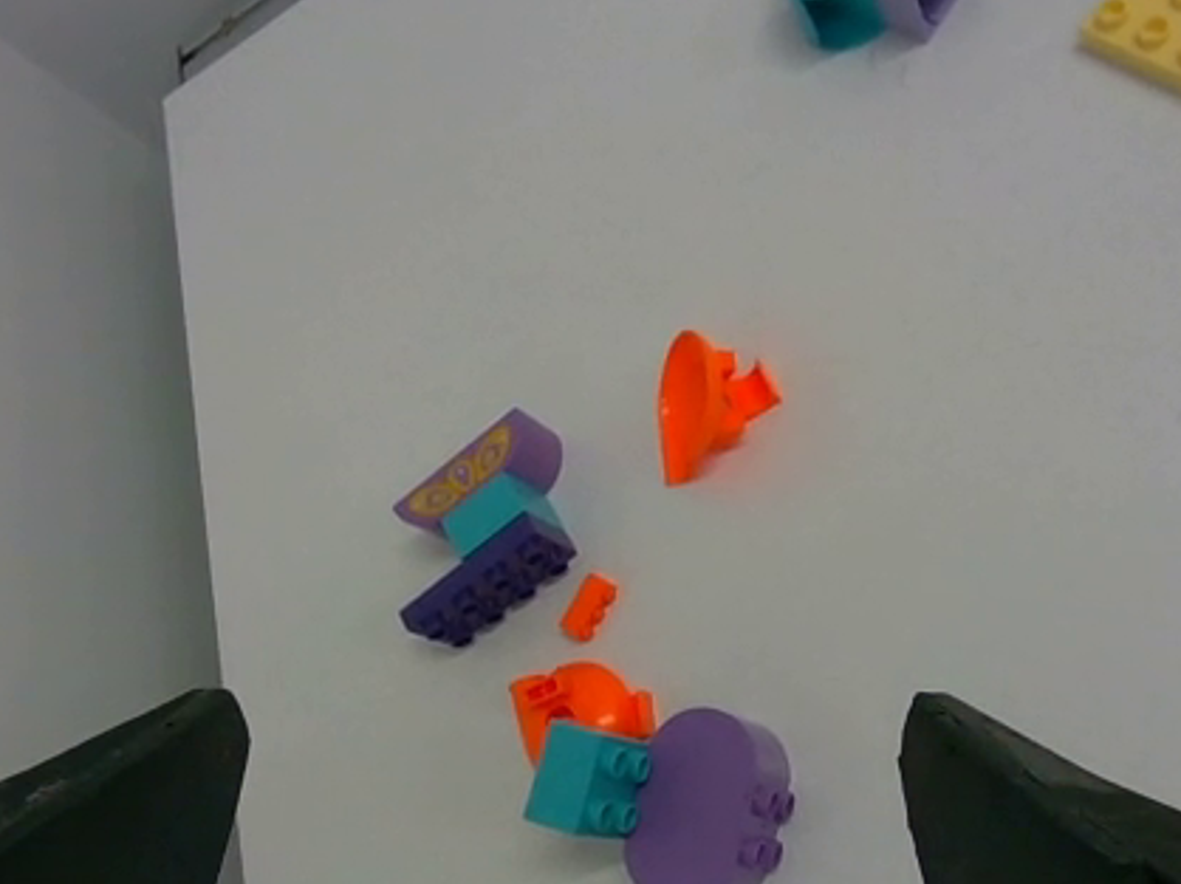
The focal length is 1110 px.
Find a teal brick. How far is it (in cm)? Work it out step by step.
Location: (591, 775)
Edge pixels: (575, 835), (604, 734)
Size in the image = √((604 - 575)² + (835 - 734)²) = 105 px
True size ≈ 3.1 cm
Depth = focal length · true size / size in the image = 1110 · 3.1 / 105 = 32.8 cm
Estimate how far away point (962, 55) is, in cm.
39.4
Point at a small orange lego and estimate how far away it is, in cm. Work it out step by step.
Location: (704, 402)
Edge pixels: (664, 371), (734, 445)
Size in the image = √((734 - 664)² + (445 - 371)²) = 102 px
True size ≈ 3.9 cm
Depth = focal length · true size / size in the image = 1110 · 3.9 / 102 = 42.4 cm
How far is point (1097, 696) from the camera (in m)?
0.33
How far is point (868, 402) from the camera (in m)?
0.38
